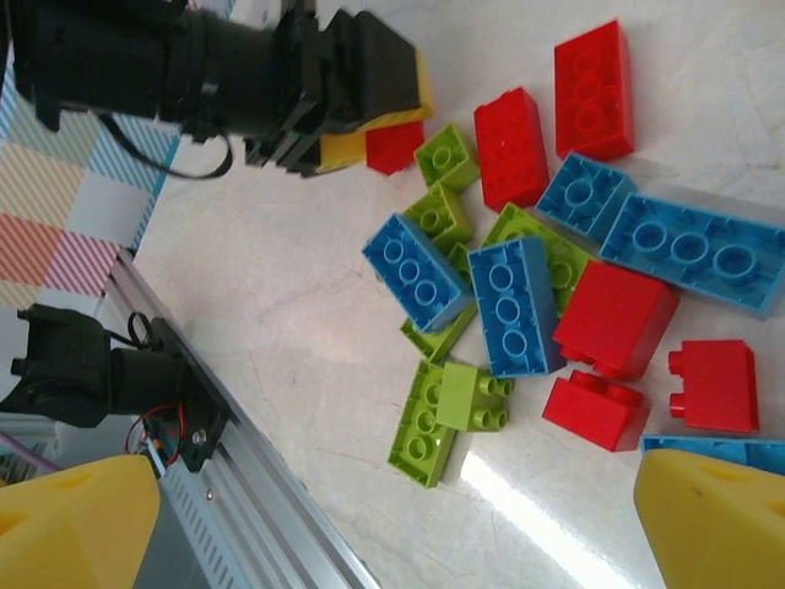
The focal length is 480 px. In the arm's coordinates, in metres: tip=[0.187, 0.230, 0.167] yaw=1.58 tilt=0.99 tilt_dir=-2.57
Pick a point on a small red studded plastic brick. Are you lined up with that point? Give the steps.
Small red studded plastic brick: pixel (513, 165)
Going straight down, the gripper lands at: (625, 464)
Error right in the picture ≈ -0.028 m
Error up in the picture ≈ 0.151 m
Picture right, in the arm's axes = (cos(yaw), sin(yaw)) = (cos(1.58), sin(1.58)) = (-0.009, 1.000)
Picture up, in the arm's axes = (-sin(yaw), cos(yaw)) = (-1.000, -0.009)
Move = error right × picture right + error up × picture up = -0.028 × (-0.009, 1.000) + 0.151 × (-1.000, -0.009) = (-0.151, -0.029) m
New position = tip + move = (0.187, 0.230) + (-0.151, -0.029) = (0.036, 0.201) m
Length of the move = √((-0.151)² + (-0.029)²) = 0.154 m
Lined up (within 0.02 m)? 0.154 ≥ 0.02, so no
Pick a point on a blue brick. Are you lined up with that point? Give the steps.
Blue brick: pixel (510, 276)
Going straight down, the gripper lands at: (625, 464)
Error right in the picture ≈ -0.028 m
Error up in the picture ≈ 0.083 m
Picture right, in the arm's axes = (cos(yaw), sin(yaw)) = (cos(1.58), sin(1.58)) = (-0.009, 1.000)
Picture up, in the arm's axes = (-sin(yaw), cos(yaw)) = (-1.000, -0.009)
Move = error right × picture right + error up × picture up = -0.028 × (-0.009, 1.000) + 0.083 × (-1.000, -0.009) = (-0.083, -0.029) m
New position = tip + move = (0.187, 0.230) + (-0.083, -0.029) = (0.104, 0.201) m
Length of the move = √((-0.083)² + (-0.029)²) = 0.088 m
Lined up (within 0.02 m)? 0.088 ≥ 0.02, so no
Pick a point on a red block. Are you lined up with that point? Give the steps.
Red block: pixel (593, 61)
Going straight down, the gripper lands at: (625, 464)
Error right in the picture ≈ 0.022 m (measured in the arm's xy plane; from this camera angle, the point appears left of the landing spot)
Error up in the picture ≈ 0.187 m
Picture right, in the arm's axes = (cos(yaw), sin(yaw)) = (cos(1.58), sin(1.58)) = (-0.009, 1.000)
Picture up, in the arm's axes = (-sin(yaw), cos(yaw)) = (-1.000, -0.009)
Move = error right × picture right + error up × picture up = 0.022 × (-0.009, 1.000) + 0.187 × (-1.000, -0.009) = (-0.187, 0.020) m
New position = tip + move = (0.187, 0.230) + (-0.187, 0.020) = (0.000, 0.250) m
Length of the move = √((-0.187)² + 0.020²) = 0.188 m
Lined up (within 0.02 m)? 0.188 ≥ 0.02, so no
